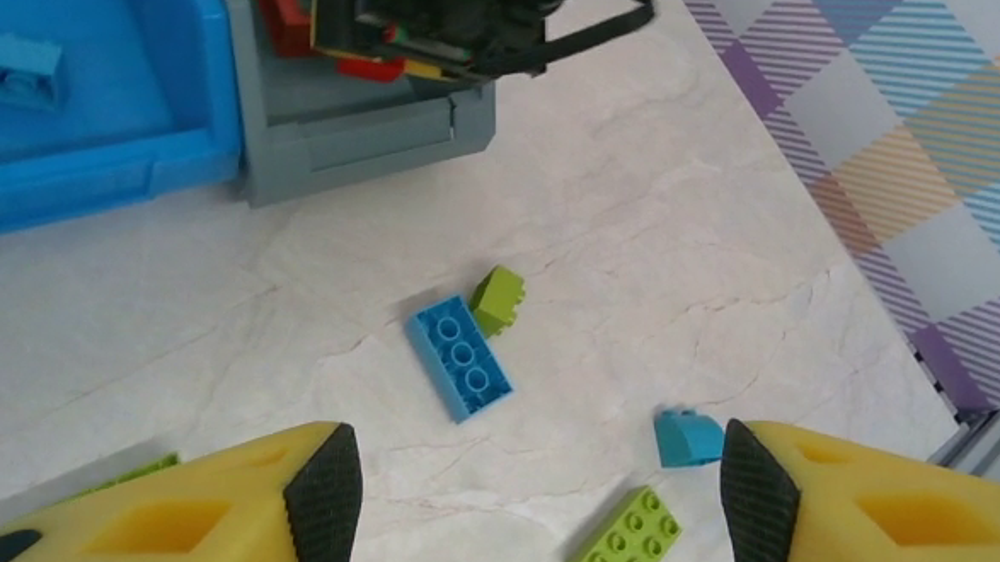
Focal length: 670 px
For an observer opposite the camera and looking at it, does the long light blue lego @ column 445, row 334 appear to the left of the lime green brick @ column 634, row 539?
no
In a mirrored copy of the camera image, which side of the long light blue lego @ column 445, row 334 would the lime green brick @ column 634, row 539 appear on: right or left?
left
